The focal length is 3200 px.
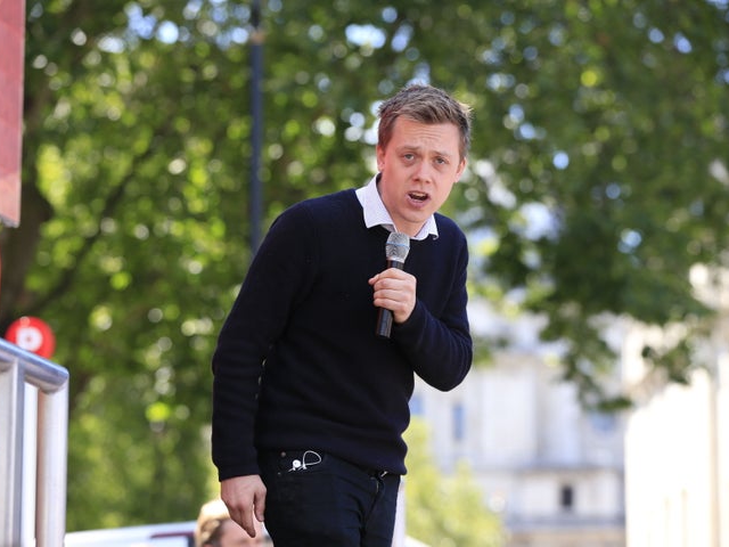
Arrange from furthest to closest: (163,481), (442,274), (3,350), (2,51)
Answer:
(163,481) > (2,51) > (442,274) > (3,350)

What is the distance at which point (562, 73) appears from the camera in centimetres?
3522

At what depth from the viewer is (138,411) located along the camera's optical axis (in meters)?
55.3

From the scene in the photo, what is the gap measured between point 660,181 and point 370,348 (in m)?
28.4

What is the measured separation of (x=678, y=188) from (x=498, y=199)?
2.64m

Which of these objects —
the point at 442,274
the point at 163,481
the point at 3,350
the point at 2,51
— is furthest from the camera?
the point at 163,481

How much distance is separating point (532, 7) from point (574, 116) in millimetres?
1284

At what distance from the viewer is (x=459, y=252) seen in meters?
9.13

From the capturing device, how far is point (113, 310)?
41338mm

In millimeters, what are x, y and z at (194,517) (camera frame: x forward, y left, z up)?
(66744, 3556, -5102)

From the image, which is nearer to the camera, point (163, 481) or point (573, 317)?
point (573, 317)

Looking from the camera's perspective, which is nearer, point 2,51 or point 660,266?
point 2,51

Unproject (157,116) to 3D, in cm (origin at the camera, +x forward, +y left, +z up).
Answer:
(4084, 264, 200)

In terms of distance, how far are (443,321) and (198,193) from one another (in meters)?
31.2

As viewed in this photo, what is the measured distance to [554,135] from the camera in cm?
3460

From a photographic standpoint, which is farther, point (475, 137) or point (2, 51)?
point (475, 137)

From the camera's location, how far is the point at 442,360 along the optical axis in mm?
8664

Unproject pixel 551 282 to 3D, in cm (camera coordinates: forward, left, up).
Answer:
(3810, -223, -10)

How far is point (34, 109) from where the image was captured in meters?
35.2

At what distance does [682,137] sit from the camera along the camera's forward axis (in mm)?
37319

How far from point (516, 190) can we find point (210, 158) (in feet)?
16.9

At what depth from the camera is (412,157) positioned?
8563mm

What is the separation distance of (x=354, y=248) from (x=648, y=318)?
27098 mm
